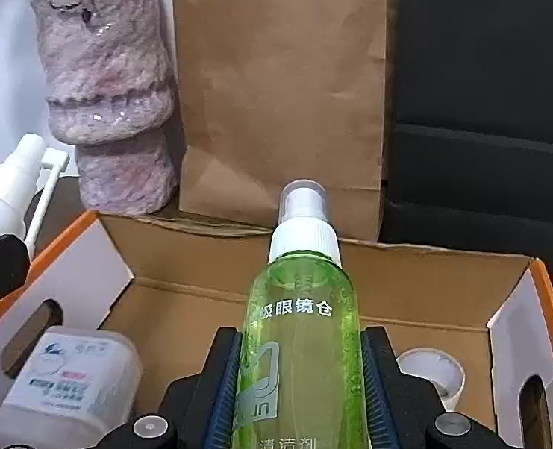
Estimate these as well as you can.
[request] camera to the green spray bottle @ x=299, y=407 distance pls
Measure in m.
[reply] That's 0.089 m.
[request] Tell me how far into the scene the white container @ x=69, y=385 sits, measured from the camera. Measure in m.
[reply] Roughly 0.206 m from the viewpoint.
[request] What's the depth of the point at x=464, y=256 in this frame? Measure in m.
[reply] 0.272 m from the camera.
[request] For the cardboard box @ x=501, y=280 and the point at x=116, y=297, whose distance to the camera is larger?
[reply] The point at x=116, y=297, I'd say.
